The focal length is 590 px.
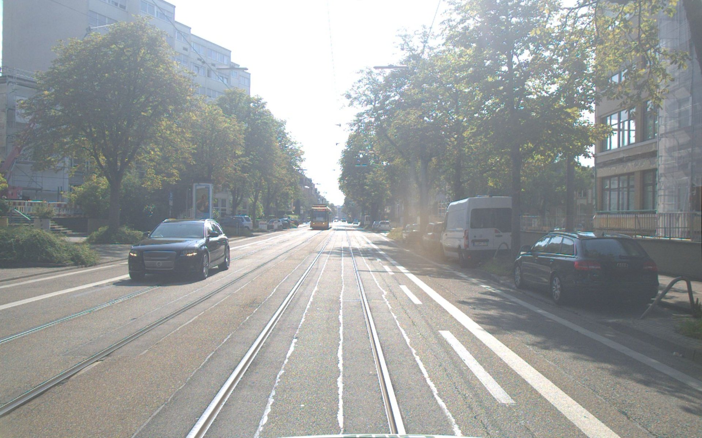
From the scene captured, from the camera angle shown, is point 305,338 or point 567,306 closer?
point 305,338

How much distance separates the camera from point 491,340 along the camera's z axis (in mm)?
7597

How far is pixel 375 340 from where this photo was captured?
7.41m

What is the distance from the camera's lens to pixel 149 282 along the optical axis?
45.7 feet

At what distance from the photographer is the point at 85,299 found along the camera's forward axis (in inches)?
433

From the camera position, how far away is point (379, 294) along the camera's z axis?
12.2 m

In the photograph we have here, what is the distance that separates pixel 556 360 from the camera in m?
6.62

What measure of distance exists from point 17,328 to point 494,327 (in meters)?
6.68

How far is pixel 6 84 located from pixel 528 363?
167 ft

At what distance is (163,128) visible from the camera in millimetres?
32563

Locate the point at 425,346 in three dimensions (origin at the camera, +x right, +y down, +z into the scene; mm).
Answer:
(818, 1502, 7055)

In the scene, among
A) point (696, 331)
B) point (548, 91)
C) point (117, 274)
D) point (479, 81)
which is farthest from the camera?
point (479, 81)

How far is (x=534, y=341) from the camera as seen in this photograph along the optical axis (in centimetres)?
767

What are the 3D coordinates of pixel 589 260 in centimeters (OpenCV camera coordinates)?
(422, 78, 1070)

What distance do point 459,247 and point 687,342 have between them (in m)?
14.7

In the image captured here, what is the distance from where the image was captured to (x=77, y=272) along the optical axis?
54.3ft

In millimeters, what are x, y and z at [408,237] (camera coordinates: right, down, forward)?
(3577, 1416, 40558)

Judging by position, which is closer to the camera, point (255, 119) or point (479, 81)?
point (479, 81)

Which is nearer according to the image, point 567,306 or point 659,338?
point 659,338

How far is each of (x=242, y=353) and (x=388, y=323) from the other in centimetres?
277

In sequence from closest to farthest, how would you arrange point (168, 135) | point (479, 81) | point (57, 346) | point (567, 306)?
point (57, 346) < point (567, 306) < point (479, 81) < point (168, 135)

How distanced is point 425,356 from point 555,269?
654cm

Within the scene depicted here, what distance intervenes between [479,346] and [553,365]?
1027mm
